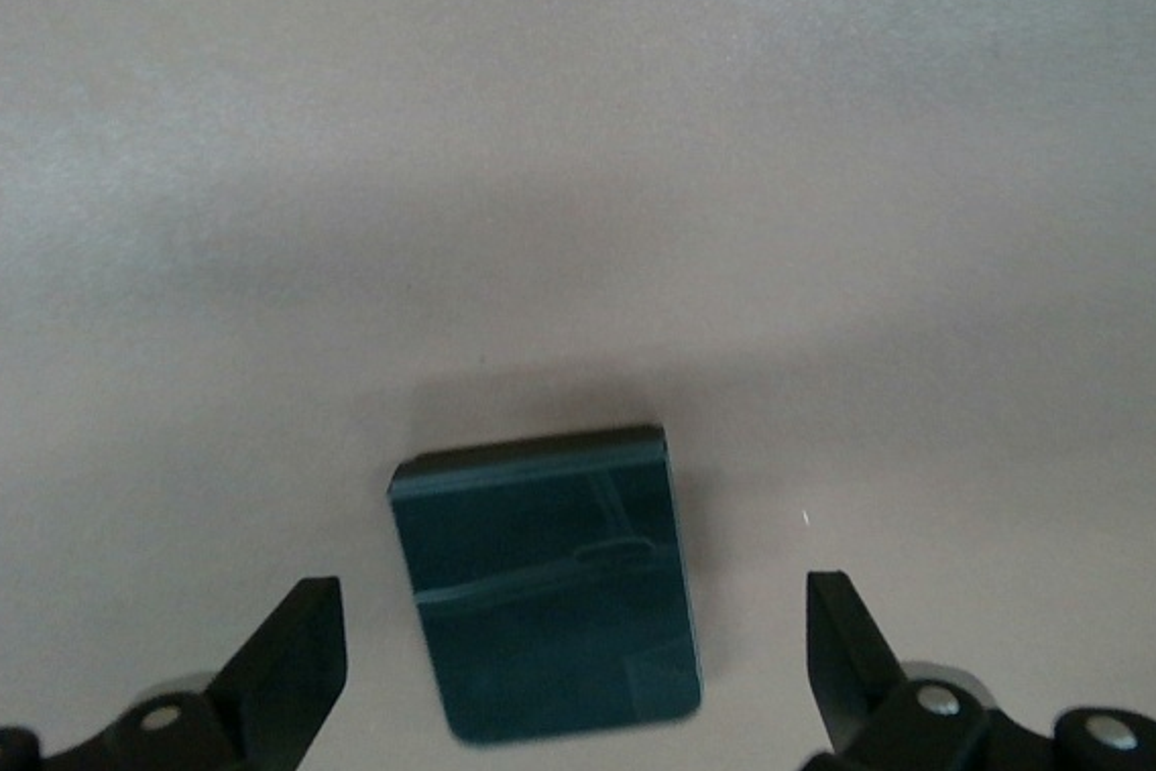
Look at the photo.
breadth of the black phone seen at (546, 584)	7 cm
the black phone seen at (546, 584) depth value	20 cm
